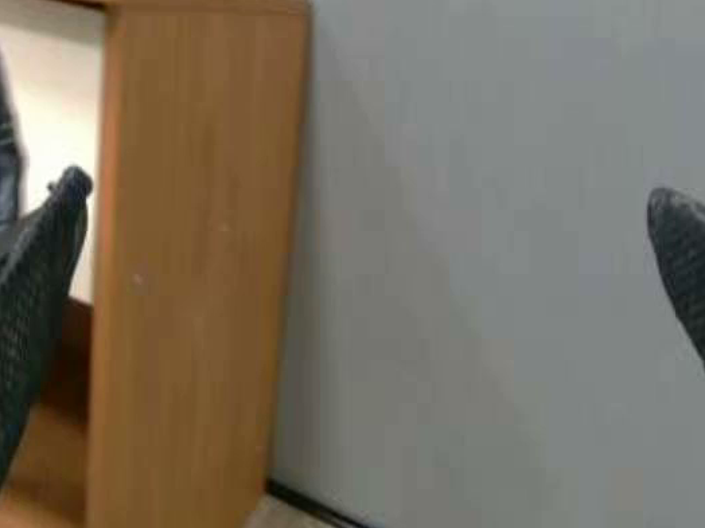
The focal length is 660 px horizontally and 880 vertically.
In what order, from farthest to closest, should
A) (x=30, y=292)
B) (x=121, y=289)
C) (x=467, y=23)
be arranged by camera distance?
(x=467, y=23) > (x=121, y=289) > (x=30, y=292)

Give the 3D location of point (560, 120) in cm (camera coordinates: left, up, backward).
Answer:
(-18.4, 9.7, -58.4)

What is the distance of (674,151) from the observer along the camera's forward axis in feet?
1.834

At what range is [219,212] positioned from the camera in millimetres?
531

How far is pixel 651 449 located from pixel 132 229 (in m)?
0.478

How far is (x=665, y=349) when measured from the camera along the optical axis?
0.592 meters

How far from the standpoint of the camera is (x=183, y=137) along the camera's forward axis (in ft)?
1.498

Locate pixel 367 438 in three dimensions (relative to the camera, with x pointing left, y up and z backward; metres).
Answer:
(-0.016, -0.140, -0.715)

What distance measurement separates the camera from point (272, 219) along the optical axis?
0.632 meters

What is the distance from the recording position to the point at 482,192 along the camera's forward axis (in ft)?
2.037

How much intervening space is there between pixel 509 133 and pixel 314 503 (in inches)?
15.03

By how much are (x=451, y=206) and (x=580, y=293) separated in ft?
0.431

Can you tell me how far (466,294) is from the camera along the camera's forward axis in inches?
25.41

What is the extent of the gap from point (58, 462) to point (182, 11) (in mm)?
427

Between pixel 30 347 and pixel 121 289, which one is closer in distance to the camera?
pixel 30 347

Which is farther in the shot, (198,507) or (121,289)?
(198,507)

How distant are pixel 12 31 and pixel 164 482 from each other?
11.20 inches

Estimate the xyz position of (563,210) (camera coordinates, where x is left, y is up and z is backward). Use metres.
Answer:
(-0.189, 0.037, -0.598)

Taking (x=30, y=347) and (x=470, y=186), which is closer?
(x=30, y=347)

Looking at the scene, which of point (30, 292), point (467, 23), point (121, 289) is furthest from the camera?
point (467, 23)

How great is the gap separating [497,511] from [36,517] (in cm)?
44.9

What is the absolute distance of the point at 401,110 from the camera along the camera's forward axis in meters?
0.633

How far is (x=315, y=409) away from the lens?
0.730 meters
